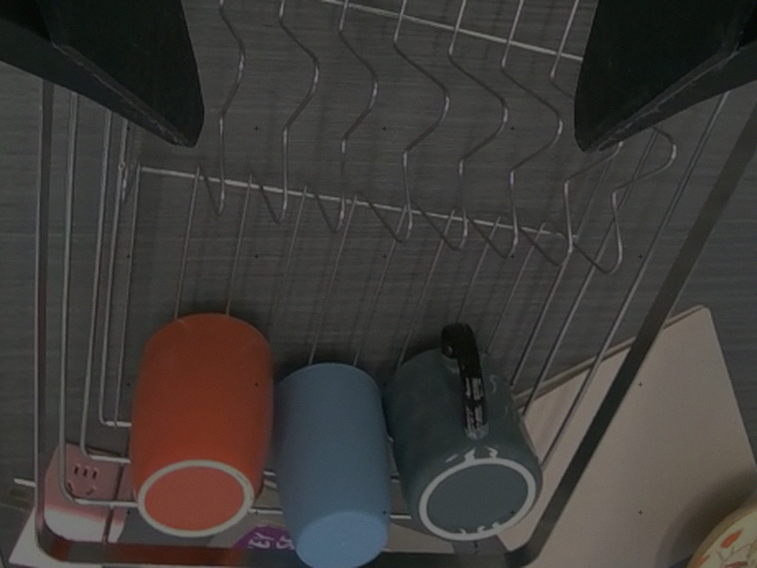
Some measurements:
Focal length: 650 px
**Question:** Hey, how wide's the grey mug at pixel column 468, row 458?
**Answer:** 83mm.

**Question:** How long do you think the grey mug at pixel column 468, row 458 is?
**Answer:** 121mm.

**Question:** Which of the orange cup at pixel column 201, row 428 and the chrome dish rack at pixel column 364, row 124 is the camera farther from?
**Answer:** The chrome dish rack.

